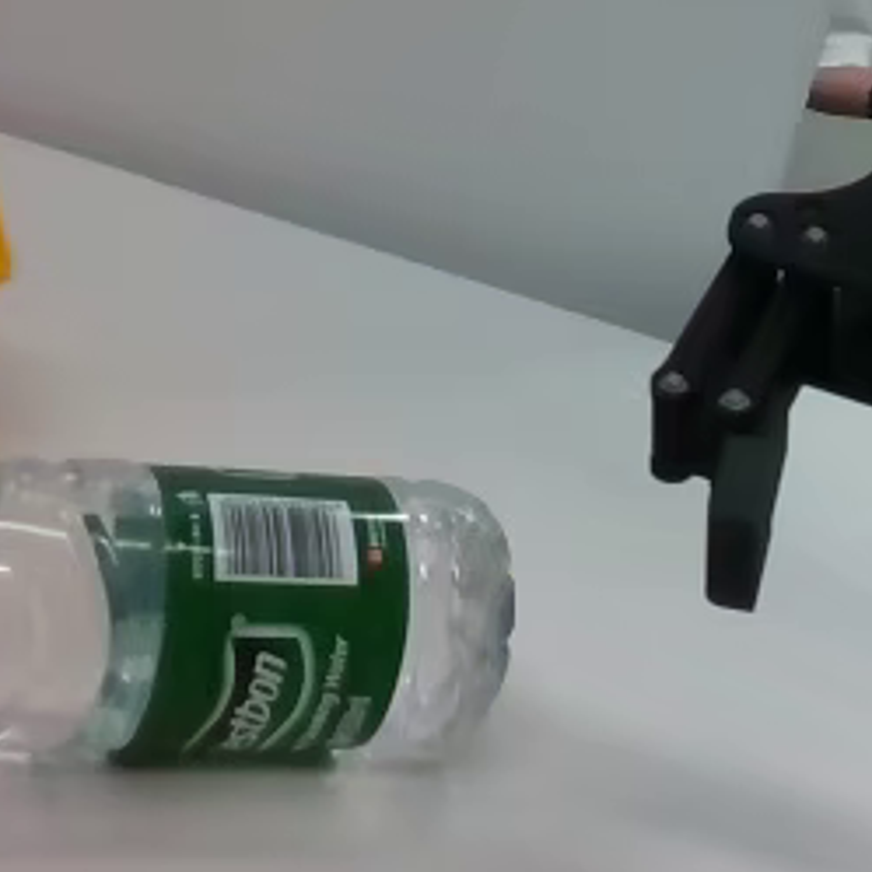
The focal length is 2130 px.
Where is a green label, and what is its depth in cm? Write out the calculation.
Position in the image: (288, 569)
Endpoints: (255, 763), (276, 473)
Size in the image = sqrt((276 - 255)^2 + (763 - 473)^2) = 291 px
Real size: about 6.1 cm
Depth = focal length * real size / size in the image = 2130 * 6.1 / 291 = 44.6 cm
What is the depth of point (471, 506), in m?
0.487
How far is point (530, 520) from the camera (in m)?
0.641
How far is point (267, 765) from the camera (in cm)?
47.1
